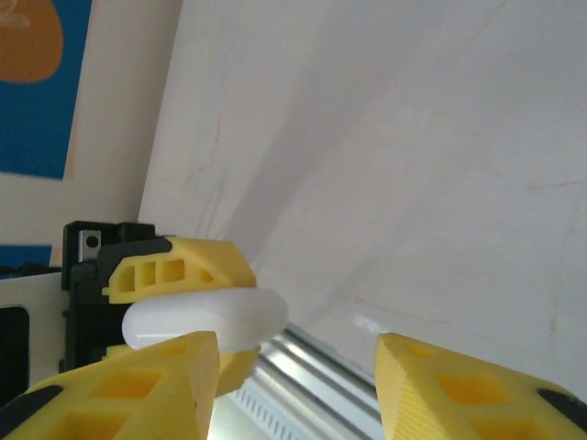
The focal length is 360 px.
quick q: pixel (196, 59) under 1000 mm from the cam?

Yep

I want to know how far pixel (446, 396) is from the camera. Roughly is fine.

Approximately 61 mm

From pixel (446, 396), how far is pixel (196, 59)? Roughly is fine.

Approximately 662 mm

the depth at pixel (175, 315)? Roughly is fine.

Approximately 127 mm

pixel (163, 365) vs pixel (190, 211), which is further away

Pixel (190, 211)

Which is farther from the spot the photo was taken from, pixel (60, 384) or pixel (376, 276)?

Pixel (376, 276)

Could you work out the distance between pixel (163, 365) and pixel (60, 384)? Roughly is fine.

Approximately 18 mm

